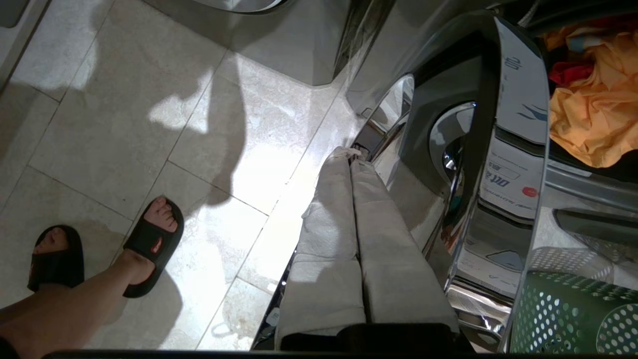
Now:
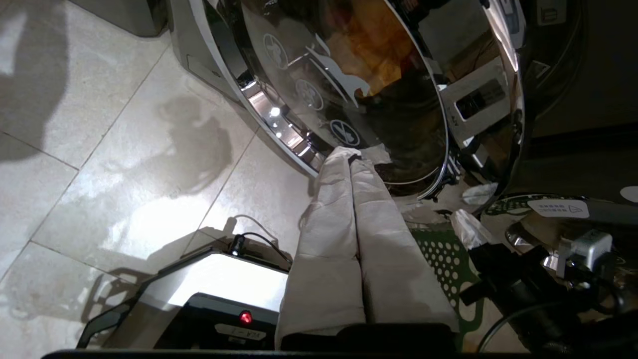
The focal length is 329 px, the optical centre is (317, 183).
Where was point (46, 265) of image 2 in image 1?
[248, 297]
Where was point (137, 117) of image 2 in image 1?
[314, 164]
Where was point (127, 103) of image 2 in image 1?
[305, 151]
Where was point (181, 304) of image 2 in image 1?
out of view
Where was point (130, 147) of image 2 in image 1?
[308, 193]
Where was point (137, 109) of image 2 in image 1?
[314, 157]
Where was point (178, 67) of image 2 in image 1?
[348, 111]
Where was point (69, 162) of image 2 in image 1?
[261, 209]
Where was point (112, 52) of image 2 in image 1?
[290, 103]
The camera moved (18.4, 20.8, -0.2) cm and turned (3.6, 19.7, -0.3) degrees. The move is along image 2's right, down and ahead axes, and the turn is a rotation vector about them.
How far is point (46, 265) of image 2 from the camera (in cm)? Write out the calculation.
Same point in image 1: (248, 297)
Lens distortion: small
Corrected for the turn = (248, 297) rotated by (-3.6, -19.7, 0.3) degrees = (110, 340)
Disparity in y = 340 - 265 = 75 px
Pixels from centre = 340 - 183 = 157 px
Depth = (focal length × move down - pixels from centre × move ahead) / disparity = (329 × 20.8 - 157 × (-0.2)) / 75 = (6843.2 - (-31.4)) / 75 = 6874.6 / 75 = 91.7 cm
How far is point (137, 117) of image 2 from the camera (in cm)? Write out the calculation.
Same point in image 1: (314, 164)
Lens distortion: small
Corrected for the turn = (314, 164) rotated by (-3.6, -19.7, 0.3) degrees = (196, 184)
Disparity in y = 184 - 117 = 67 px
Pixels from centre = 184 - 183 = 1 px
Depth = (focal length × move down - pixels from centre × move ahead) / disparity = (329 × 20.8 - 1 × (-0.2)) / 67 = (6843.2 - (-0.2)) / 67 = 6843.4 / 67 = 102.1 cm
